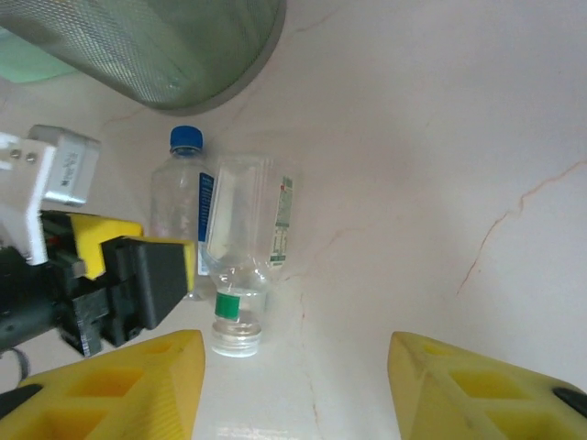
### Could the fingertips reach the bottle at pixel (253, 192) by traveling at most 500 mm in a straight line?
yes

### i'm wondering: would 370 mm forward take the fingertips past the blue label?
yes

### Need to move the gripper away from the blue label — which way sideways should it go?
right

